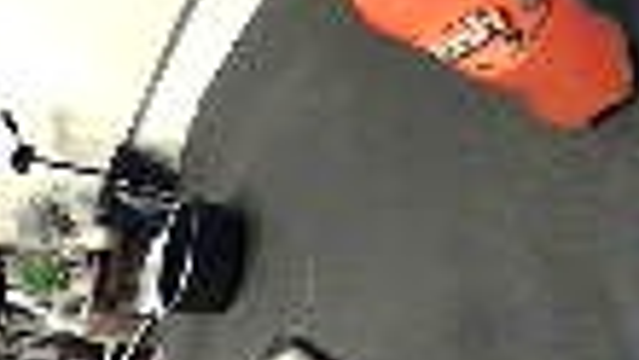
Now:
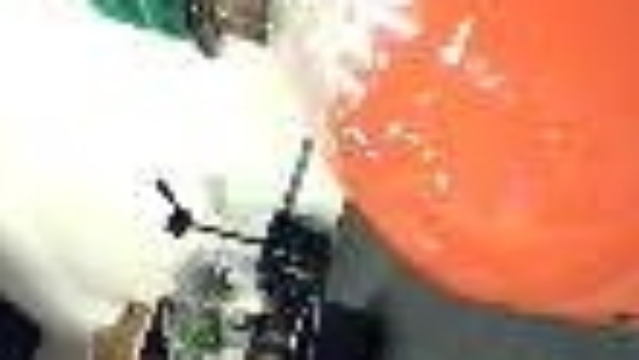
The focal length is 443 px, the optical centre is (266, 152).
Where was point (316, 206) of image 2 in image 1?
[156, 137]
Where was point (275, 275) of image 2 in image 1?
[115, 207]
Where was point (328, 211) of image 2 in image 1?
[168, 142]
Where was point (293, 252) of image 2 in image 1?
[136, 182]
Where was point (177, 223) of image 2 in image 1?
[20, 159]
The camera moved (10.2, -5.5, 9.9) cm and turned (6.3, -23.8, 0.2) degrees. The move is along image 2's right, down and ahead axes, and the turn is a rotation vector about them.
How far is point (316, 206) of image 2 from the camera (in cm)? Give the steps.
Match in image 1: (156, 137)
Lens distortion: small
Without the rotation = (156, 137) rotated by (-6.3, 23.8, -0.2) degrees = (343, 186)
Parallax in x = 343 − 316 = 27 px
Pixels from centre = 343 − 266 = 77 px
Depth = (focal length × move right − pixels from centre × move ahead) ÷ parallax = (443 × 10.2 − 77 × 9.9) ÷ 27 = (4518.6 − 762.3) ÷ 27 = 3756.3 ÷ 27 = 139.1 cm
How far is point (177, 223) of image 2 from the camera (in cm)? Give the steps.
Match in image 1: (20, 159)
Lens distortion: too large to triangulate
Depth ≈ 147.1 cm
